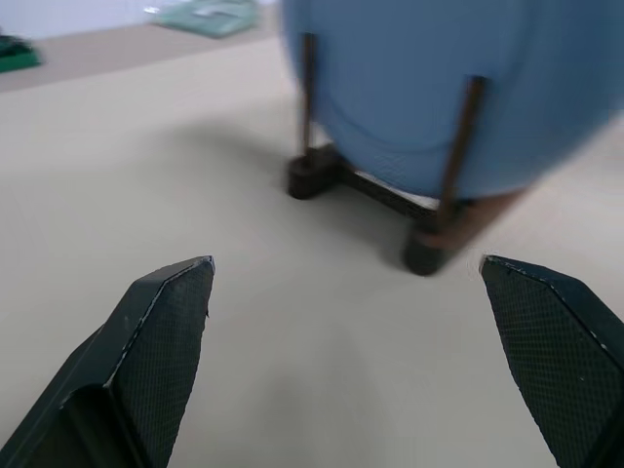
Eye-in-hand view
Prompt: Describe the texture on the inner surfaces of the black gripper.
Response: A fine grid-like texture

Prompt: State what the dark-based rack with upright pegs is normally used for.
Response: It is used for holding items such as plates upright.

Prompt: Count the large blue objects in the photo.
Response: There is one large blue object.

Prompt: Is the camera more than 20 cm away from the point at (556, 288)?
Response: no

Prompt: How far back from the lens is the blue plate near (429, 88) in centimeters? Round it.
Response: 16 cm

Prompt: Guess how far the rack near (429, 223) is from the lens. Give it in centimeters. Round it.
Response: 20 cm

